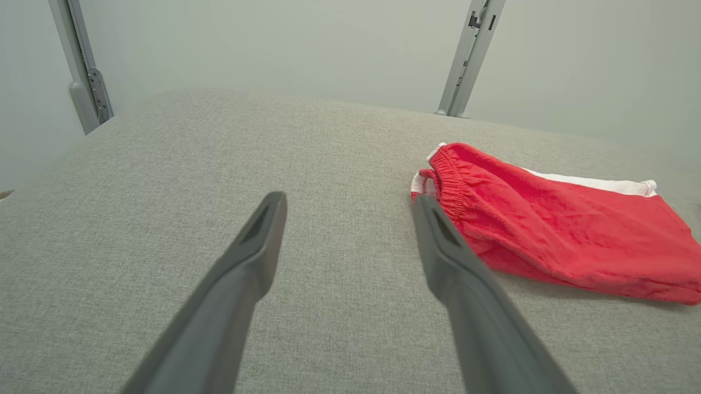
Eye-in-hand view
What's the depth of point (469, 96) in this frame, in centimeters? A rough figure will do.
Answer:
89 cm
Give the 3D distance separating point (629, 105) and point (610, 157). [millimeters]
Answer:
582 mm
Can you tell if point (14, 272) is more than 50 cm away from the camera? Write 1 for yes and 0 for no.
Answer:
0
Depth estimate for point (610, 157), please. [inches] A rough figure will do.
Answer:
20 in
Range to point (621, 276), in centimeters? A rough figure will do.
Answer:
26 cm
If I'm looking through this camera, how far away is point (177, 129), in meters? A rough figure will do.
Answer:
0.38 m
